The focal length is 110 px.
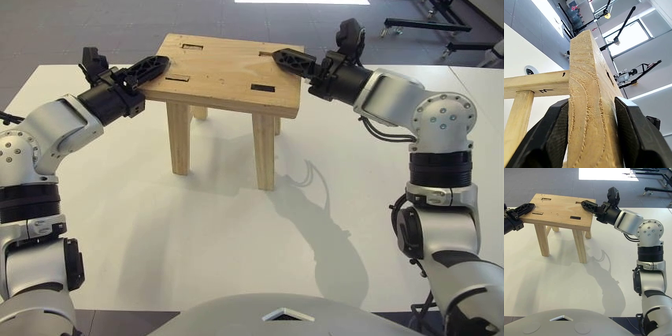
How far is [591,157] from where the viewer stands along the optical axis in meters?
0.057

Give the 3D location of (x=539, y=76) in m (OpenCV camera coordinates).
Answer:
(-0.061, -0.010, 0.143)

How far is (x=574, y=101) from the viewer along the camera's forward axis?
80mm

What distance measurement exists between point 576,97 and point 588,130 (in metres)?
0.026

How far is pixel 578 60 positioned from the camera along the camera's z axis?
11.0cm

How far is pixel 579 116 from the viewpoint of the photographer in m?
0.071

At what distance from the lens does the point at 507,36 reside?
1.015 feet

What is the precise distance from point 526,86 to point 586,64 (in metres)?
0.092

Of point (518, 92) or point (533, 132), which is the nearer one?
point (533, 132)

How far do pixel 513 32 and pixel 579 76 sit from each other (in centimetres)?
34.5

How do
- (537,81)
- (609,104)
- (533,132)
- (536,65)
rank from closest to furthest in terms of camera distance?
(533,132) < (609,104) < (537,81) < (536,65)

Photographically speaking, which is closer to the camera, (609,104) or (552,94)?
(609,104)

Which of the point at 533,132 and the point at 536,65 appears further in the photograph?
the point at 536,65

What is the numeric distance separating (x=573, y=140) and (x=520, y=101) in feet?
0.389

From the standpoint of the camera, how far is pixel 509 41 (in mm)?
308

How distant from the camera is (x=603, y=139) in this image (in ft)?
0.193

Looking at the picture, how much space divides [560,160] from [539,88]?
104 millimetres

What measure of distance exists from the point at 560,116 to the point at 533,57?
1.149 ft

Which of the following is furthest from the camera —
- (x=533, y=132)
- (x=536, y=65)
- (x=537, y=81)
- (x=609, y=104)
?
(x=536, y=65)

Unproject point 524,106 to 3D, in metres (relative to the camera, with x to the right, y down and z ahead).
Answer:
(-0.081, 0.030, 0.144)

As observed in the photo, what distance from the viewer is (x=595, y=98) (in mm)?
74

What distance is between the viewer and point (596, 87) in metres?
0.079

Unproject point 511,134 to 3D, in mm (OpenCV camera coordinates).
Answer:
(-92, 62, 133)
